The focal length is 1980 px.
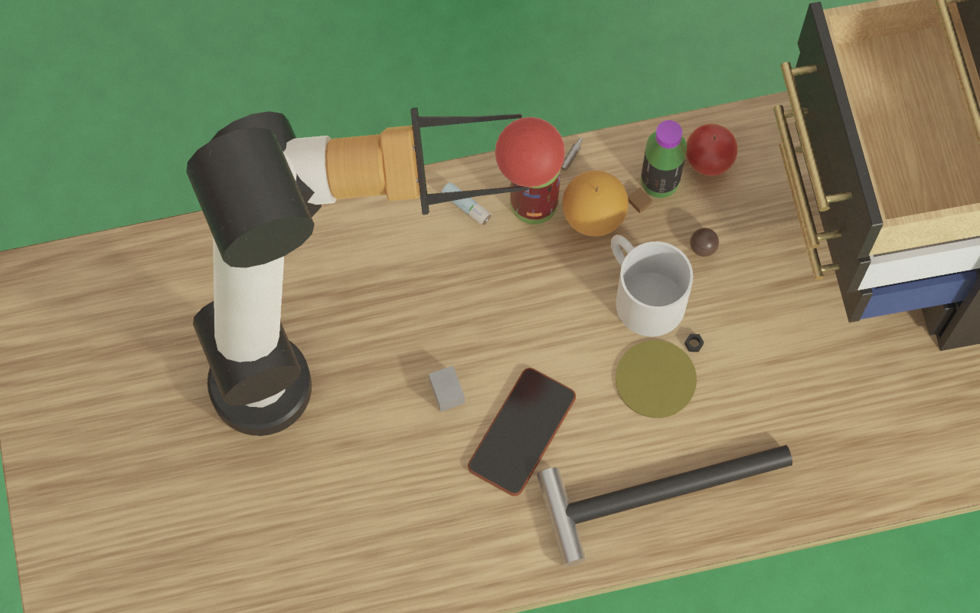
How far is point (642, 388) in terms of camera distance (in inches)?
91.02

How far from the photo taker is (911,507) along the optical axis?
226.5 centimetres

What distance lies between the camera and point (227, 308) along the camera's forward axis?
2011 millimetres

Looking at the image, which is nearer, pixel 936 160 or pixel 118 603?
pixel 936 160

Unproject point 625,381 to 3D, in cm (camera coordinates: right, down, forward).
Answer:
(15.9, 8.7, 231.5)

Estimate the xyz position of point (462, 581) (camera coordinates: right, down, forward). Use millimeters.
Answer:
(-32, 310, 2237)

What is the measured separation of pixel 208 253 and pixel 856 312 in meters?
0.770

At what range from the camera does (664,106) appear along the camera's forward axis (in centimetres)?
329.0

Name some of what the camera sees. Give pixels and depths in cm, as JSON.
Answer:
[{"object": "mug", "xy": [651, 286], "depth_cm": 235.6}]

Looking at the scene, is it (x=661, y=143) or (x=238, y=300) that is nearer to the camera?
(x=238, y=300)

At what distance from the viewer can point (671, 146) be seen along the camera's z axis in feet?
7.497

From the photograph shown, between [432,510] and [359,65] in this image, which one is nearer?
[432,510]

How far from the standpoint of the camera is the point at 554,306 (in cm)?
235.2

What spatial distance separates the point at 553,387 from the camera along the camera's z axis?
7.573ft

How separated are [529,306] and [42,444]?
0.591 meters

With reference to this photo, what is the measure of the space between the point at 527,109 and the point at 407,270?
97.7 centimetres

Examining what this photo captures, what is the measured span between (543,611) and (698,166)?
0.898 meters

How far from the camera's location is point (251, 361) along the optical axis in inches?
83.78
